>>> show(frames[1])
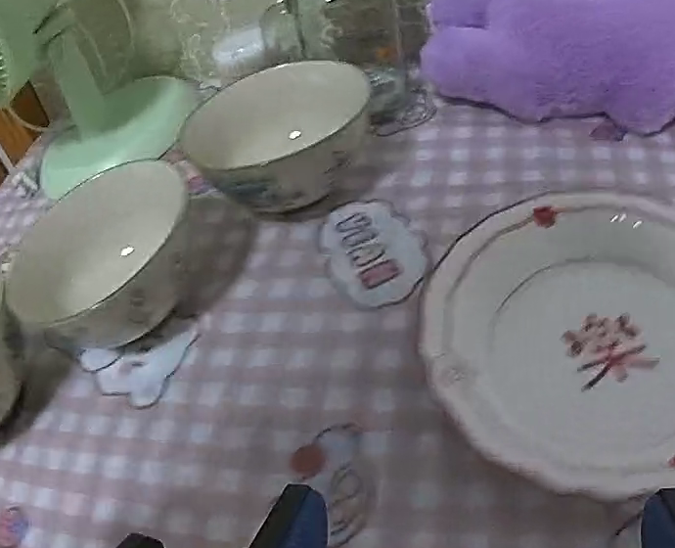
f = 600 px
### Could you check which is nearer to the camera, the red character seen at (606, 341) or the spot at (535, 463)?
spot at (535, 463)

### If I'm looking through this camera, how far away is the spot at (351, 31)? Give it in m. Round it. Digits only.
0.40

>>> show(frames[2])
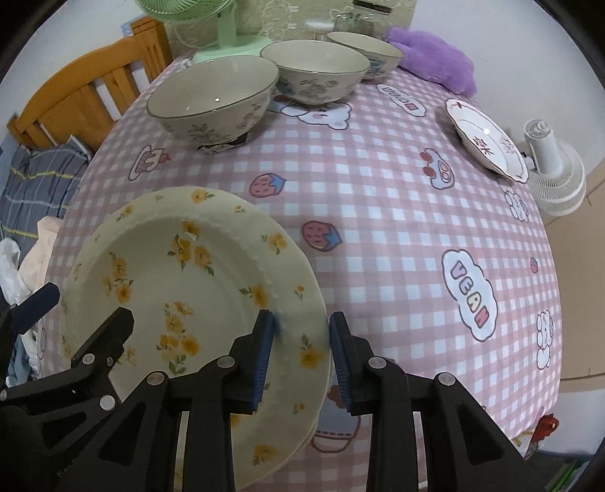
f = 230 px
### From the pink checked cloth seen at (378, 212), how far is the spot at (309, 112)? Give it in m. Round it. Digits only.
0.16

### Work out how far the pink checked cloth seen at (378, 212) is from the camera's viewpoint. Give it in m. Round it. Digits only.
0.20

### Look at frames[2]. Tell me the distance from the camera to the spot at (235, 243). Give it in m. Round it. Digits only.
0.13

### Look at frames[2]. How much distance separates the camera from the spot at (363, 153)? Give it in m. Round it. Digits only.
0.22

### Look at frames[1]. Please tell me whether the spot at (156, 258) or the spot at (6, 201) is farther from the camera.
spot at (6, 201)

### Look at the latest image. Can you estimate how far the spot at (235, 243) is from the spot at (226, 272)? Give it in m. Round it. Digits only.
0.02

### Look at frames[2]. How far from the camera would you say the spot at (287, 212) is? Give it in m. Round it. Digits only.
0.19

